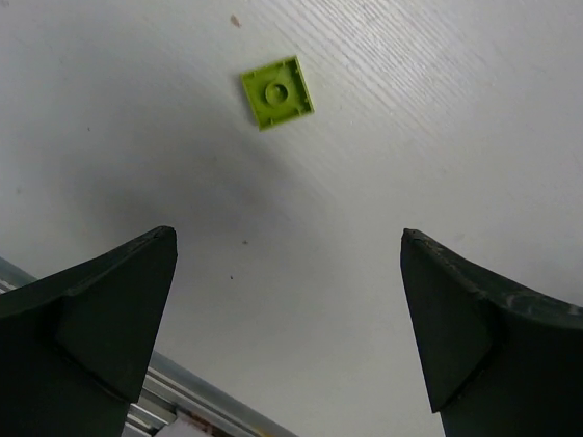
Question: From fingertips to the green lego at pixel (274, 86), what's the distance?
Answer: The green lego at pixel (274, 86) is 10.4 cm away.

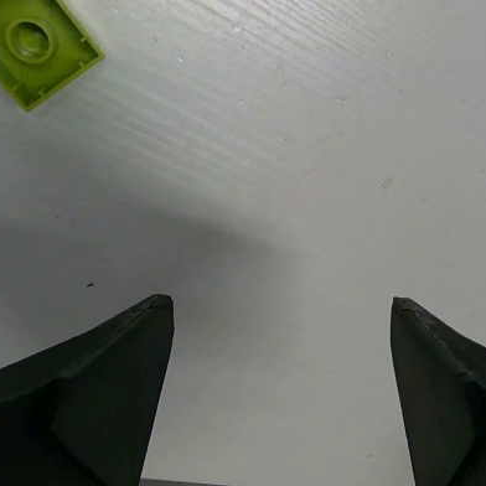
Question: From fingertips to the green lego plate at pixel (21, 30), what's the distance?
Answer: The green lego plate at pixel (21, 30) is 12.0 cm away.

